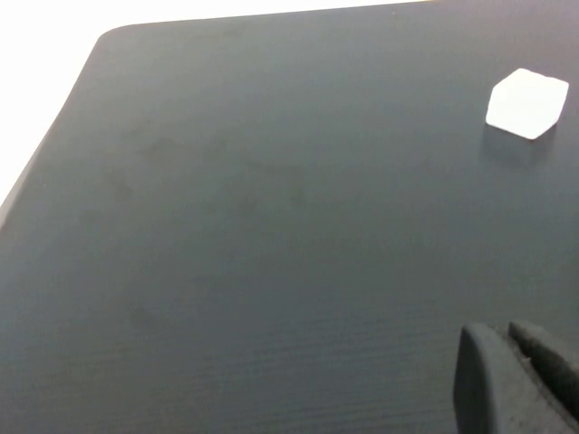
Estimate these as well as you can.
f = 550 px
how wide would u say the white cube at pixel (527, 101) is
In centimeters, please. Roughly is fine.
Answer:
4
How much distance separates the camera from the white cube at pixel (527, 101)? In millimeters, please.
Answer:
347
